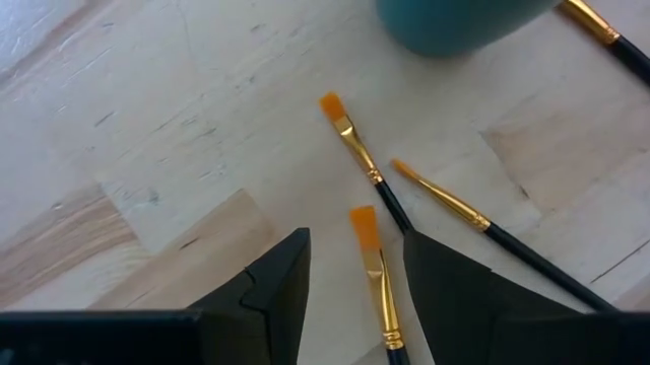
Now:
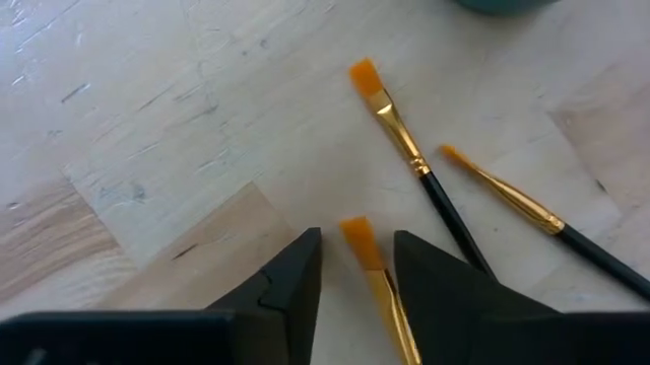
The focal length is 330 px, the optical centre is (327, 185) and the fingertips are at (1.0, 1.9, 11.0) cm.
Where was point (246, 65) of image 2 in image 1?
[238, 96]
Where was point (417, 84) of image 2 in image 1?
[373, 111]
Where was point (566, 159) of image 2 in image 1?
[494, 170]
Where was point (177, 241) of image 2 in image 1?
[183, 235]
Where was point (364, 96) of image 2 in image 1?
[331, 121]
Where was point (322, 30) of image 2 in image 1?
[298, 70]
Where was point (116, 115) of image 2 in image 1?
[137, 135]
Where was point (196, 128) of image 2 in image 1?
[198, 146]
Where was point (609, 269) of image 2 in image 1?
[528, 259]
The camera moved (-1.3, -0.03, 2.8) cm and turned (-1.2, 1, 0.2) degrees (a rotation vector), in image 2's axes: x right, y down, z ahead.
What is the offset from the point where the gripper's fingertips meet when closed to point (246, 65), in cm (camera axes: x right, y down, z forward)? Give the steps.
Match in image 1: (238, 96)
Lens distortion: small
Without the rotation = (238, 96) rotated by (1.2, -1, -0.2) degrees = (231, 88)
Shift in y = 88 - 65 = 23 px
Pixels from centre = 88 - 185 = -97 px
Depth = (focal length * move down - pixels from centre * move ahead) / shift = (330 * (-0.03) - (-97) * 2.8) / 23 = (-9.9 - (-271.6)) / 23 = 261.7 / 23 = 11.4 cm
Right of the camera = (x - centre x) * depth / focal length = (246 - 327) * 11.4 / 330 = -2.8 cm
Down from the camera = (y - centre y) * depth / focal length = (65 - 185) * 11.4 / 330 = -4.1 cm
Offset = (right, down, depth) - fingertips = (-2.8, -4.1, 11.4) - (1.0, 1.9, 11.0) = (-3.8, -6.0, 0.4) cm
Between the fingers? no
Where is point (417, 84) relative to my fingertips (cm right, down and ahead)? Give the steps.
Match in image 1: (373, 111)
Lens distortion: small
Without the rotation = (373, 111) rotated by (1.2, -1, -0.2) degrees = (367, 104)
Shift in x = 367 - 417 = -50 px
Pixels from centre = 367 - 327 = 40 px
Depth = (focal length * move right - pixels from centre * move ahead) / shift = (330 * (-1.3) - 40 * 2.8) / (-50) = (-429 - 112) / (-50) = -541 / (-50) = 10.8 cm
Right of the camera = (x - centre x) * depth / focal length = (417 - 327) * 10.8 / 330 = 2.9 cm
Down from the camera = (y - centre y) * depth / focal length = (84 - 185) * 10.8 / 330 = -3.3 cm
Offset = (right, down, depth) - fingertips = (2.9, -3.3, 10.8) - (1.0, 1.9, 11.0) = (1.9, -5.2, -0.2) cm
Between the fingers? no
